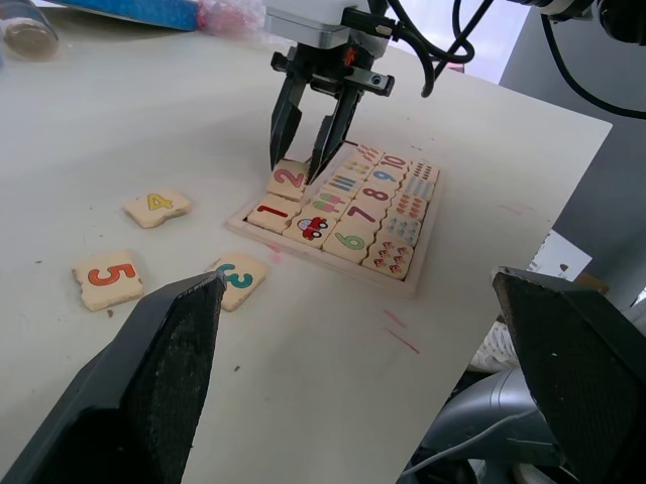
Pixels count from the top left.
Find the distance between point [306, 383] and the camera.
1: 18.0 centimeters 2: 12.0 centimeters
1: 18.0 centimeters
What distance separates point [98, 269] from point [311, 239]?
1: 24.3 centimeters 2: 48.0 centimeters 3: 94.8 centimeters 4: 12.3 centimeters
4: 12.3 centimeters
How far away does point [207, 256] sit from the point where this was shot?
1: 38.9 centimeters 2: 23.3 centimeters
2: 23.3 centimeters
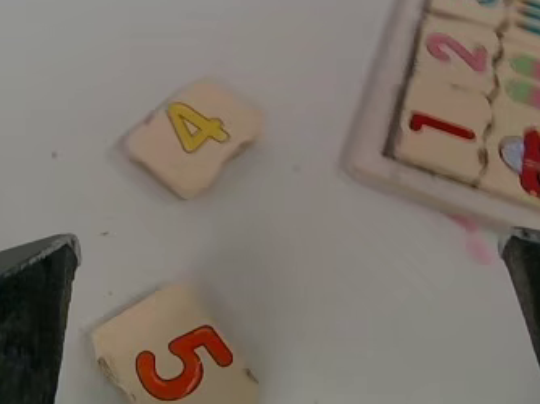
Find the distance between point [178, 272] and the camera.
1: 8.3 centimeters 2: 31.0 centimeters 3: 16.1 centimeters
3: 16.1 centimeters
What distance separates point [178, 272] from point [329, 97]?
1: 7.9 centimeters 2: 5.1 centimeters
1: 7.9 centimeters
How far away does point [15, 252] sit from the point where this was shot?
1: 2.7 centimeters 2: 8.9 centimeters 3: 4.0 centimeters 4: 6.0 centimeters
2: 8.9 centimeters
